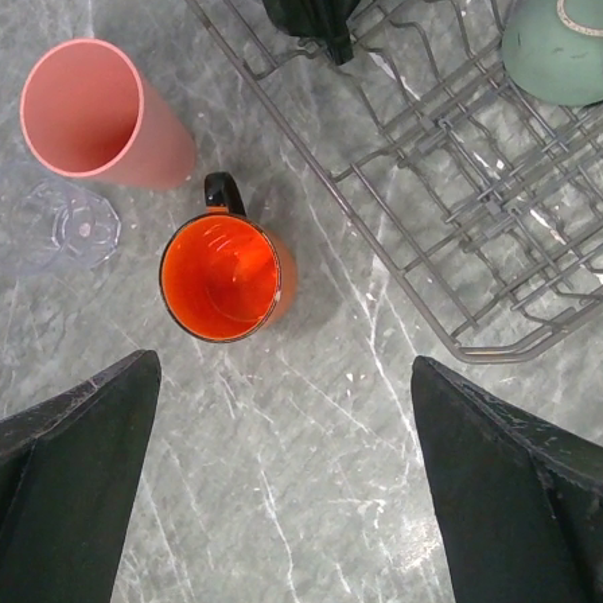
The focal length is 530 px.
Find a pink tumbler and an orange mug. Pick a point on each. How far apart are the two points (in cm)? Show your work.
Pink tumbler: pixel (96, 123), depth ≈ 39.9 cm
Orange mug: pixel (228, 273), depth ≈ 44.3 cm
Offset in the image plane ≈ 14.8 cm
Depth offset = 44.3 − 39.9 = 4.4 cm
Straight-line distance = √(offset in the image plane² + depth offset²) = √(14.8² + 4.4²) = 15.4 cm
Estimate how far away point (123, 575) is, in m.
0.47
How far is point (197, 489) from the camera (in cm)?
45.8
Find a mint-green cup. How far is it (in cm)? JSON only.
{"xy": [560, 42], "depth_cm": 34.5}
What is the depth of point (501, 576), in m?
0.08
